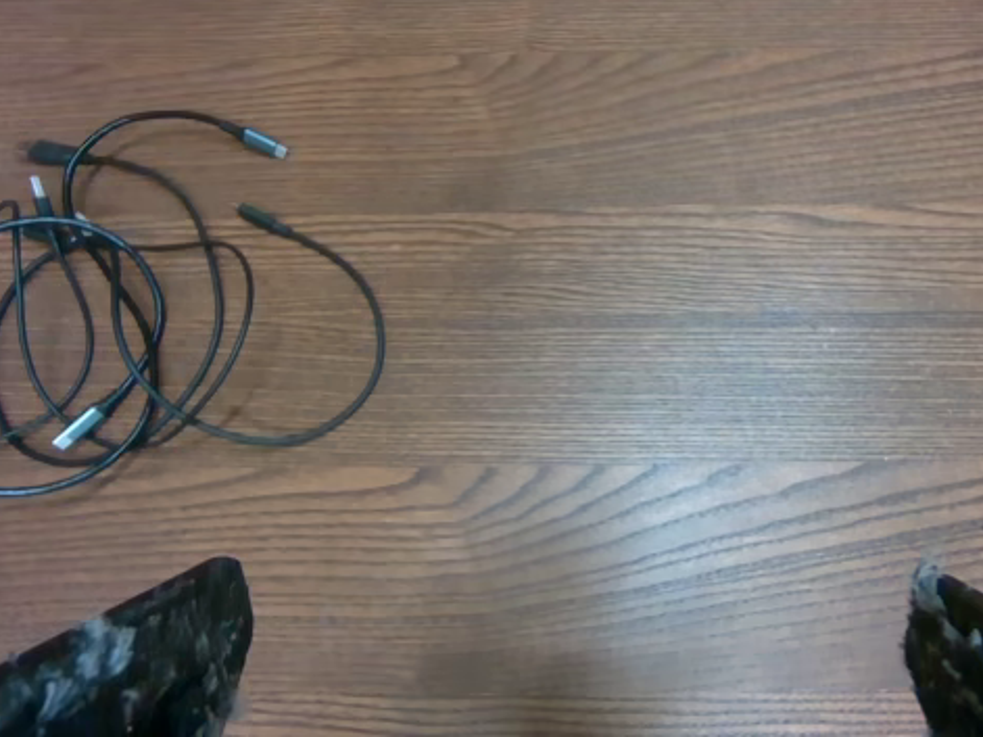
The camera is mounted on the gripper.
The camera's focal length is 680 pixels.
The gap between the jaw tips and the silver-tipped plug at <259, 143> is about 0.44 metres.
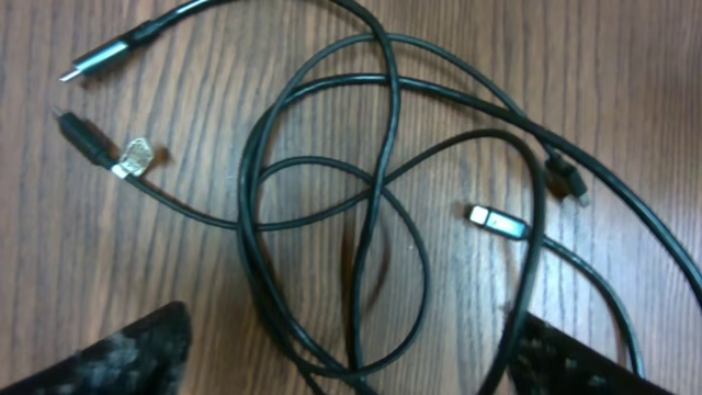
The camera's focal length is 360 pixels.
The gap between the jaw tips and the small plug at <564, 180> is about 0.13 metres.
